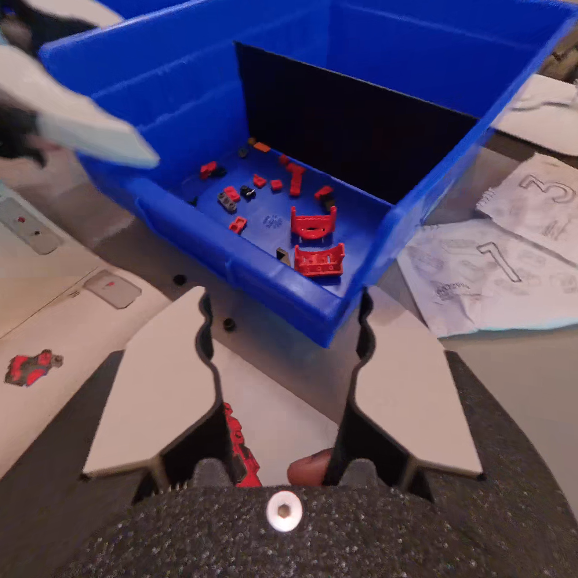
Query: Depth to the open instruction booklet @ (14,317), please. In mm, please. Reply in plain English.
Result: Seen from the camera, the open instruction booklet @ (14,317) lies at a depth of 181 mm.
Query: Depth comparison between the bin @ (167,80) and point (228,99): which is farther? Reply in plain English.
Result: Checking the bin @ (167,80) against point (228,99), the farther from the camera turns out to be point (228,99).
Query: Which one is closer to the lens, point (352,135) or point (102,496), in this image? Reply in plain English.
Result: Comparing point (352,135) and point (102,496), the smaller distance from the camera belongs to point (102,496).
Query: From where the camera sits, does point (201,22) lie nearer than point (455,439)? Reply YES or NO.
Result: NO
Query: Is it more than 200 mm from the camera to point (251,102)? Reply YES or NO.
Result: YES
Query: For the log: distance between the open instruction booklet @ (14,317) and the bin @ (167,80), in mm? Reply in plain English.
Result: distance from the open instruction booklet @ (14,317) to the bin @ (167,80) is roughly 181 mm
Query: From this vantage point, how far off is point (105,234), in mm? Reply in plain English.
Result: The distance from the camera to point (105,234) is 228 mm.
